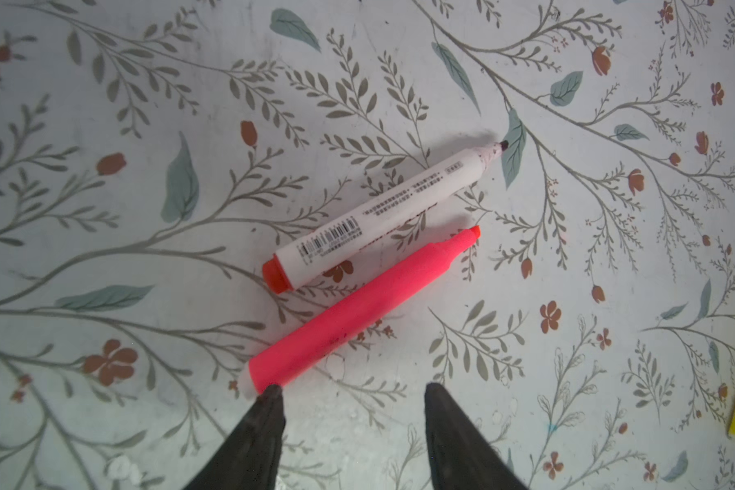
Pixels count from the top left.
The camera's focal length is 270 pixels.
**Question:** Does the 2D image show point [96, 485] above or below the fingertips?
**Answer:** Below

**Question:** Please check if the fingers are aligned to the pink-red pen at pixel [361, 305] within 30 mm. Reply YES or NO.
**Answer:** YES

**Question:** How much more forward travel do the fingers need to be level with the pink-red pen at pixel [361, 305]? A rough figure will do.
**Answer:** About 3 cm

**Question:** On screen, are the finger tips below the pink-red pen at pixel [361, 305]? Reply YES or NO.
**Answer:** YES

